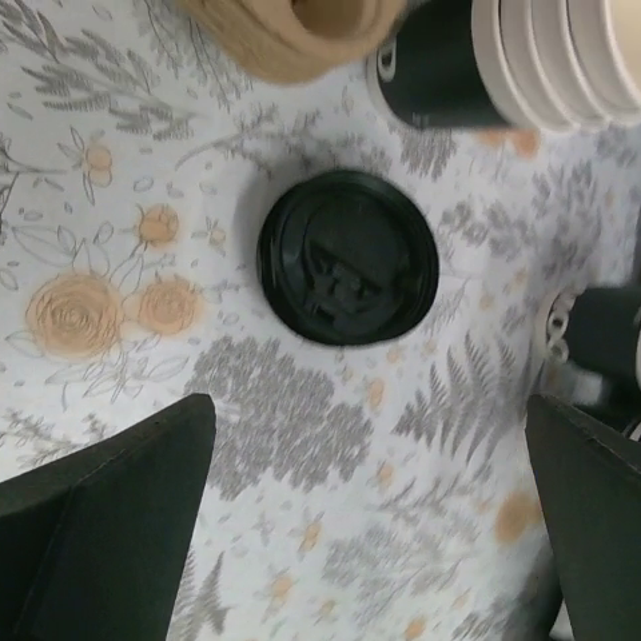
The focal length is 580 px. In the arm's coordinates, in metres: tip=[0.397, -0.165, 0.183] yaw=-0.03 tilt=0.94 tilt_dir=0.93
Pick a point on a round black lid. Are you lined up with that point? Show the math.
Round black lid: at (347, 266)
Spot straight below the gripper: (162, 324)
Offset right in the picture ~ 0.086 m
Offset up in the picture ~ 0.028 m
Picture right, in the arm's axes = (cos(yaw), sin(yaw)) = (cos(-0.03), sin(-0.03)) = (1.000, -0.030)
Picture up, in the arm's axes = (-sin(yaw), cos(yaw)) = (0.030, 1.000)
Move = offset right * picture right + offset up * picture up = 0.086 * (1.000, -0.030) + 0.028 * (0.030, 1.000) = (0.087, 0.025) m
New position = tip + move = (0.397, -0.165) + (0.087, 0.025) = (0.484, -0.140) m
Length of the move = sqrt(0.087**2 + 0.025**2) = 0.091 m
Lined up (within 0.02 m)? 0.091 >= 0.02, so no
